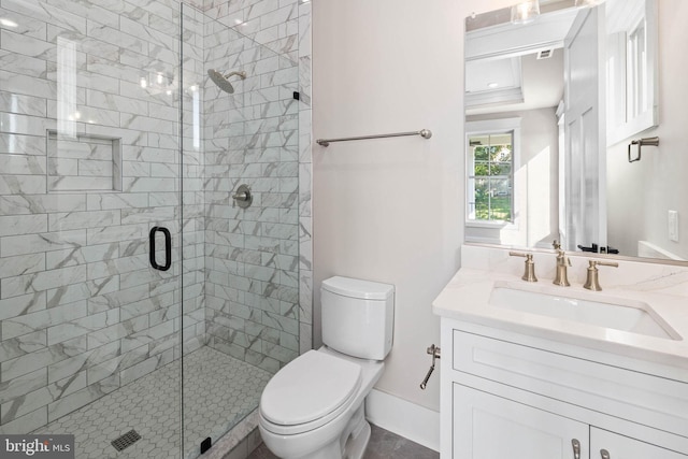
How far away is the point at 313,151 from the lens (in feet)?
6.15

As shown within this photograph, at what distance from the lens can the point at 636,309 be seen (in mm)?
1012

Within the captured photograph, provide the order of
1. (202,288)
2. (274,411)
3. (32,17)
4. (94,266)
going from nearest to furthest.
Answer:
(274,411)
(32,17)
(94,266)
(202,288)

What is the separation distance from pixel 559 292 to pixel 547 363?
397 mm

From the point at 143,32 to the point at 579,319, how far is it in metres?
2.64

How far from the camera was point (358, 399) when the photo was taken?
1.32 metres

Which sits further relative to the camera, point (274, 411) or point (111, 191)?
point (111, 191)

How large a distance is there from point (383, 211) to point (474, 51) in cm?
81

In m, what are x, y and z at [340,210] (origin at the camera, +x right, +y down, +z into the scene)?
(-0.02, -0.11, 1.79)

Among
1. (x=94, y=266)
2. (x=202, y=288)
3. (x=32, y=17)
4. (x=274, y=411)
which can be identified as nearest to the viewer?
(x=274, y=411)

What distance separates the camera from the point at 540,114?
129cm

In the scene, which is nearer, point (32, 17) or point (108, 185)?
point (32, 17)

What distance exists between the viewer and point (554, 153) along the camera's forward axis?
128 cm

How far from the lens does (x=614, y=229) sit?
3.85 feet

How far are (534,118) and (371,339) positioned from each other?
1184mm

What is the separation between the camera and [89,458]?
1.38 metres

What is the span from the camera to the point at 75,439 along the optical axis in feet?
4.75

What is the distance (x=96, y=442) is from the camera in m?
1.44

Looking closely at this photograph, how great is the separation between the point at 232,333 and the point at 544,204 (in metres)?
1.81

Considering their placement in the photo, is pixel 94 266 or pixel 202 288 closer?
pixel 94 266

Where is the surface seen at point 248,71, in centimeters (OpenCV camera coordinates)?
(-55, -91, 186)

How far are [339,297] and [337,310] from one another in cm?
7

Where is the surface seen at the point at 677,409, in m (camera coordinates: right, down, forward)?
(0.71, 0.38, 0.69)
